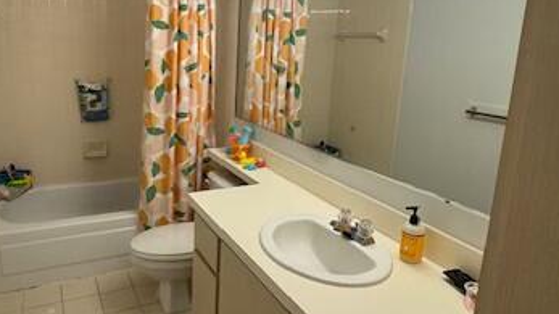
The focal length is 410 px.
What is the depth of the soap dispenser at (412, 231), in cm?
124.4
